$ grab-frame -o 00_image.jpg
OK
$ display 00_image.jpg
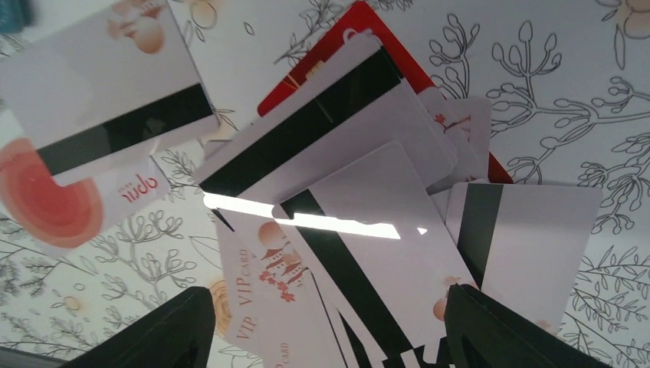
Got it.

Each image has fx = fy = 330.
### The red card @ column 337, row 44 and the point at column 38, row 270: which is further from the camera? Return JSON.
{"answer": "point at column 38, row 270"}

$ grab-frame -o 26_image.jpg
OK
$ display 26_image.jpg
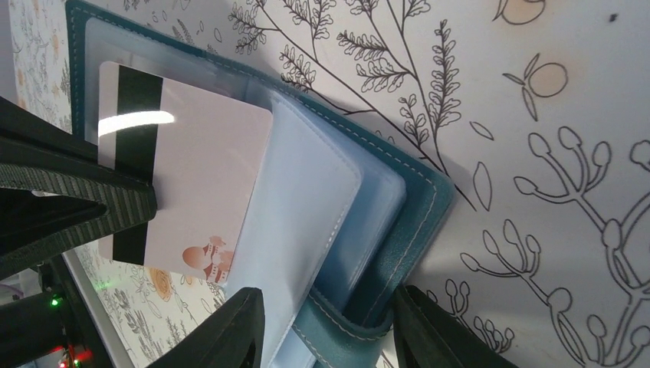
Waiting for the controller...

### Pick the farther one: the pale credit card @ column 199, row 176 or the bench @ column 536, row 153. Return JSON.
{"answer": "pale credit card"}

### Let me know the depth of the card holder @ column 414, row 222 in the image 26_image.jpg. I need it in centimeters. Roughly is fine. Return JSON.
{"answer_cm": 8}

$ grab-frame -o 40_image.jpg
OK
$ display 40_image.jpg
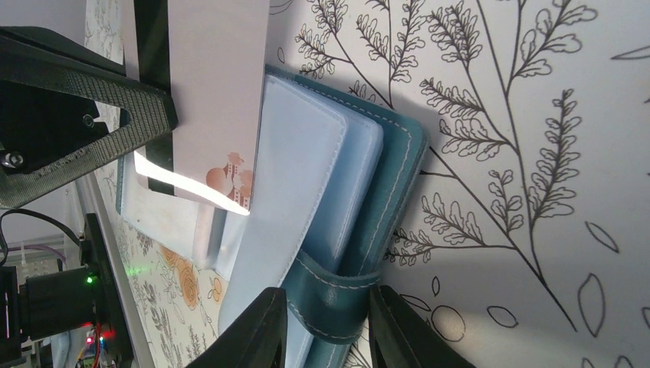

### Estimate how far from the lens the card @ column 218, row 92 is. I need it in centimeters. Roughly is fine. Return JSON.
{"answer_cm": 12}

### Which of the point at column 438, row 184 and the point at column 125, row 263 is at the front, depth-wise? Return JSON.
{"answer": "point at column 438, row 184"}

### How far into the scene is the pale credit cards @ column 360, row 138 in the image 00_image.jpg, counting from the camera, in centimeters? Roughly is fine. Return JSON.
{"answer_cm": 12}

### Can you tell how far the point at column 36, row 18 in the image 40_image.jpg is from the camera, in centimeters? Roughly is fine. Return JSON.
{"answer_cm": 42}

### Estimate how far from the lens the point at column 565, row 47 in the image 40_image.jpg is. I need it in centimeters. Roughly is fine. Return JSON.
{"answer_cm": 6}

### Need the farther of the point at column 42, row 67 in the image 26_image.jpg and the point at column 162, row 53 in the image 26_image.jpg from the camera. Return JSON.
{"answer": "point at column 42, row 67 in the image 26_image.jpg"}

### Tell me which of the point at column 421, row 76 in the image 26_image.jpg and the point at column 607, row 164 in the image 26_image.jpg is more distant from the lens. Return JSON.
{"answer": "point at column 421, row 76 in the image 26_image.jpg"}

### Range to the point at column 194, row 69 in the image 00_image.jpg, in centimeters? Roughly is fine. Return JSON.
{"answer_cm": 12}

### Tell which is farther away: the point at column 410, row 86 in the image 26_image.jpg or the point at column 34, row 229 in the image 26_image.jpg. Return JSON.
{"answer": "point at column 34, row 229 in the image 26_image.jpg"}

